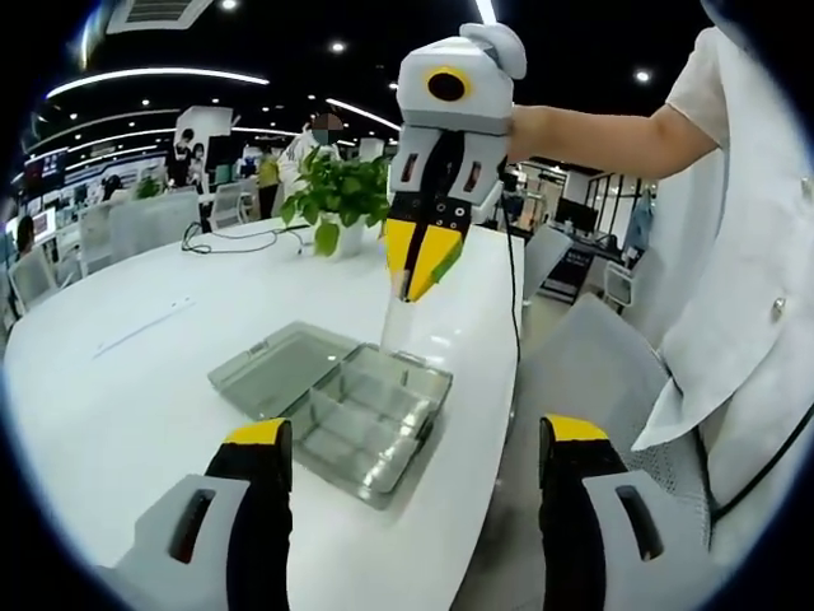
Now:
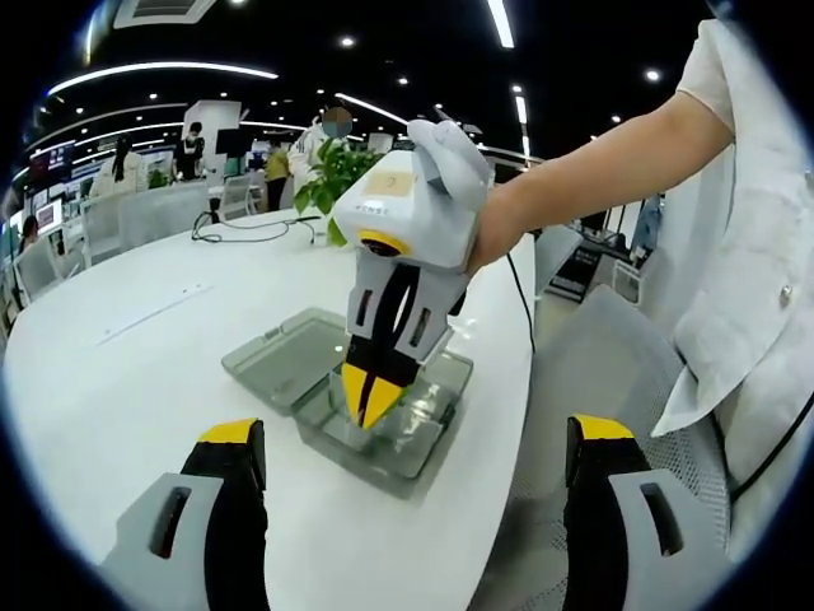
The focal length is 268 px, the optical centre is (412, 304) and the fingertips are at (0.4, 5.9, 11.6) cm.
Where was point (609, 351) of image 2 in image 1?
[594, 364]
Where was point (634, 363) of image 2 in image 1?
[618, 377]
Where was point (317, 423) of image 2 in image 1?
[299, 437]
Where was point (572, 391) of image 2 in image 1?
[557, 403]
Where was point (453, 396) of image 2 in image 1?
[431, 410]
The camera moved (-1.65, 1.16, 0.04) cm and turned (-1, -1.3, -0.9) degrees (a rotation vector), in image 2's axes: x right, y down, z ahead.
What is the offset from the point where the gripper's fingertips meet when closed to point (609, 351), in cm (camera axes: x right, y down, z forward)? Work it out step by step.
In image 1: (594, 364)
Lens distortion: too large to triangulate
Depth by eye ≈ 24.2 cm
Right of the camera ≈ 22.4 cm
Down from the camera ≈ 5.5 cm
From the fingertips = (right, down, depth) - fingertips = (22.4, 5.5, 24.2) - (0.4, 5.9, 11.6) = (22.0, -0.4, 12.6) cm
Would closing now pinch that exact spot? no
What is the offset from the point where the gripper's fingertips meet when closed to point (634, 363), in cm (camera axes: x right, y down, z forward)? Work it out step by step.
In image 1: (618, 377)
Lens distortion: too large to triangulate
Depth by eye ≈ 20.0 cm
Right of the camera ≈ 22.6 cm
Down from the camera ≈ 6.1 cm
From the fingertips = (right, down, depth) - fingertips = (22.6, 6.1, 20.0) - (0.4, 5.9, 11.6) = (22.2, 0.2, 8.4) cm
Would closing now pinch that exact spot? no
